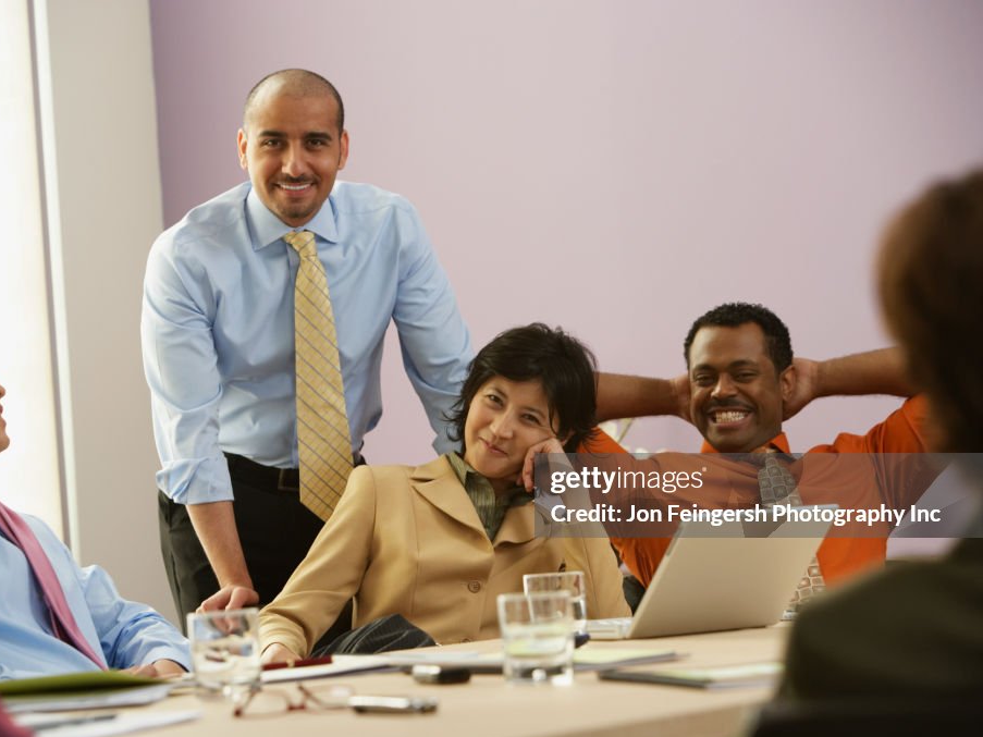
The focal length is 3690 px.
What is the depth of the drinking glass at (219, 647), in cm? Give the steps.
Endpoints: (228, 610), (228, 696)
Actual size ~ 10.6 cm
Size in pixels = 696 - 610 = 86 px
Depth = focal length * actual size / size in pixels = 3690 * 10.6 / 86 = 454.8 cm
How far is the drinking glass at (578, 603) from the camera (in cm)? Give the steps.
Endpoints: (578, 570), (578, 635)
Actual size ~ 8.3 cm
Size in pixels = 635 - 570 = 65 px
Depth = focal length * actual size / size in pixels = 3690 * 8.3 / 65 = 471.2 cm
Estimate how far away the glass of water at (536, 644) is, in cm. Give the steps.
Endpoints: (536, 593), (536, 682)
Actual size ~ 10.8 cm
Size in pixels = 682 - 593 = 89 px
Depth = focal length * actual size / size in pixels = 3690 * 10.8 / 89 = 447.8 cm
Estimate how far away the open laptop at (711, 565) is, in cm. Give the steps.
Endpoints: (592, 636), (834, 508)
Actual size ~ 35.3 cm
Size in pixels = sqrt((834 - 592)**2 + (636 - 508)**2) = 274 px
Depth = focal length * actual size / size in pixels = 3690 * 35.3 / 274 = 475.4 cm
